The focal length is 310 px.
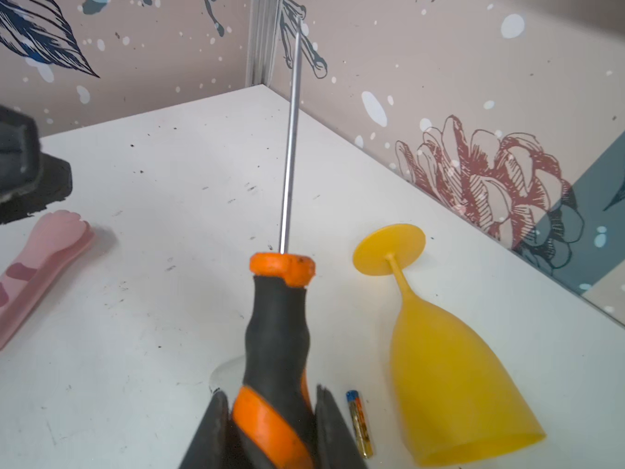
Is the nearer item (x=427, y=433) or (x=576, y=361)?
(x=427, y=433)

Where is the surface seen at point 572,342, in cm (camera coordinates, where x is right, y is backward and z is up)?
(26.8, -36.9, -10.5)

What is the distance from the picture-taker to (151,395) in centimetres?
22.9

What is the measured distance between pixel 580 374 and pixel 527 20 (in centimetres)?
35.9

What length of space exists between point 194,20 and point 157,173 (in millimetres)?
298

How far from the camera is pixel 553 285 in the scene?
42.2 centimetres

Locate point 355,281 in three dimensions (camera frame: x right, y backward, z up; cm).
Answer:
(4.4, -35.2, -4.8)

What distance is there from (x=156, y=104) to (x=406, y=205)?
1.540 feet

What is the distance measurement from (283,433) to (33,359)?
0.866ft

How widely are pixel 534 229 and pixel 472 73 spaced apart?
0.21m

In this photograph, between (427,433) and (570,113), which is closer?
(427,433)

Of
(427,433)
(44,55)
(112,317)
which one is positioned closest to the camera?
(427,433)

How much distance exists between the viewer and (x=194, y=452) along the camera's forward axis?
2.42 inches

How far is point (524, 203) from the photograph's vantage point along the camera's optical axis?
0.46 metres

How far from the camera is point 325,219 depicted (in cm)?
40.5

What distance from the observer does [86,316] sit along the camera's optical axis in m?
0.25

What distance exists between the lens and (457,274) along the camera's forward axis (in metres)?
0.40

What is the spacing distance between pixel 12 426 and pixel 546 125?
58.7 centimetres

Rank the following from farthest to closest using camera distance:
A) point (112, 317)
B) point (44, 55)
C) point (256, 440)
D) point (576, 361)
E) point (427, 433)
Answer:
point (44, 55) > point (576, 361) > point (112, 317) > point (427, 433) > point (256, 440)

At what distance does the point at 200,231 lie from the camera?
0.34m

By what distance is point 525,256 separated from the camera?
0.48 m

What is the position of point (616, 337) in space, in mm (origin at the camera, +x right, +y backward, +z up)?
(325, -389, -104)

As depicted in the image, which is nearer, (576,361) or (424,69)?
(576,361)
